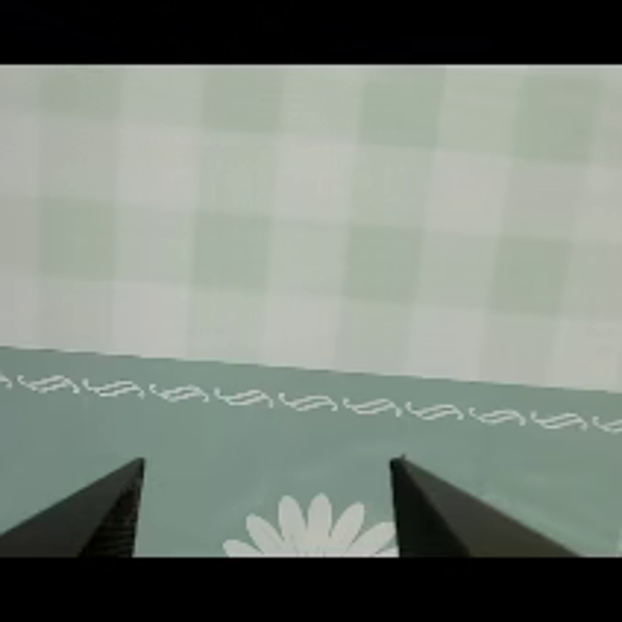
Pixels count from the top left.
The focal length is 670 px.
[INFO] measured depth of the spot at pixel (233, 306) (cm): 36.1
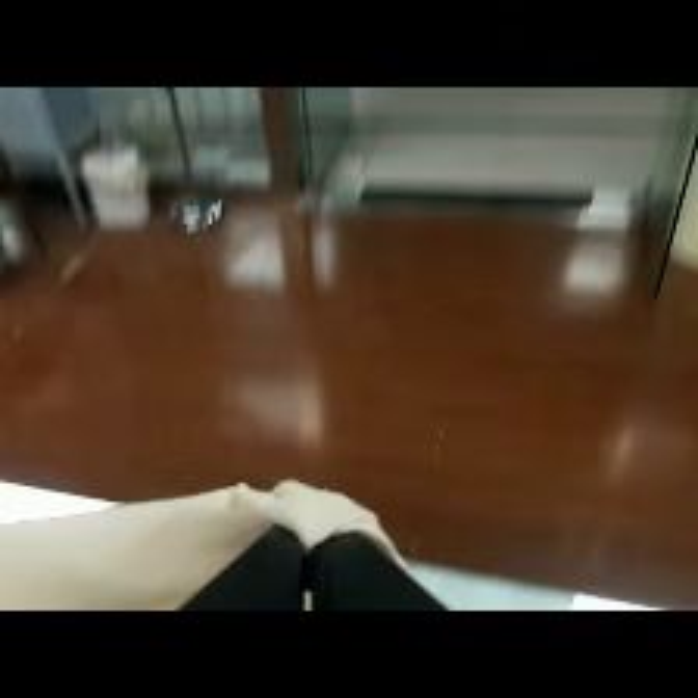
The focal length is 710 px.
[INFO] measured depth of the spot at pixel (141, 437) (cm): 124.4
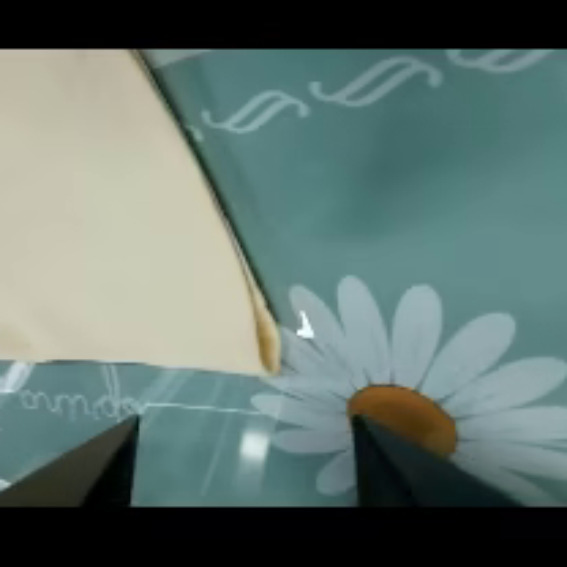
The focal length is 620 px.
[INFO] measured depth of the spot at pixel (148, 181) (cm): 20.4
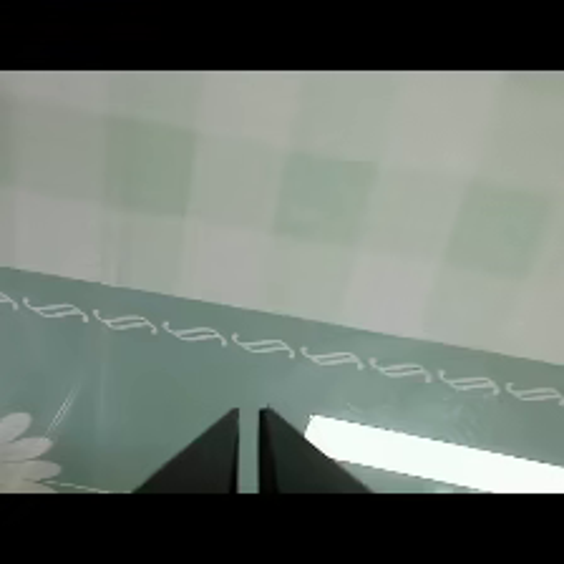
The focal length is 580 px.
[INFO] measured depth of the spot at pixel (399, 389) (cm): 30.5
